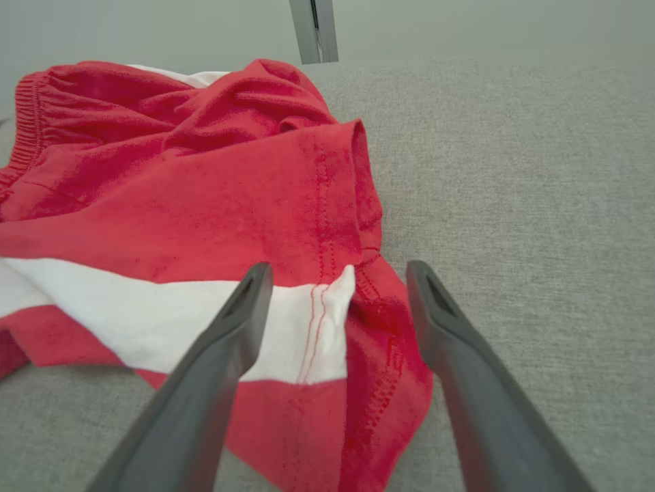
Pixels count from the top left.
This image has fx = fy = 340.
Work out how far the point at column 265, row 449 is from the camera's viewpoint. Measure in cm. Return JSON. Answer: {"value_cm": 9.5}
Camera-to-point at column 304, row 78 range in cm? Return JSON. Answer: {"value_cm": 21.4}
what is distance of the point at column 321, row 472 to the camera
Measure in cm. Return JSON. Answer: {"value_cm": 8.7}
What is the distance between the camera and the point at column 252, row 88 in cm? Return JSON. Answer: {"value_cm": 17.6}
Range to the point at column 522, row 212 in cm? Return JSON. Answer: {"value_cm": 15.8}
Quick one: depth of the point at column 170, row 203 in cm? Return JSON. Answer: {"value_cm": 15.8}
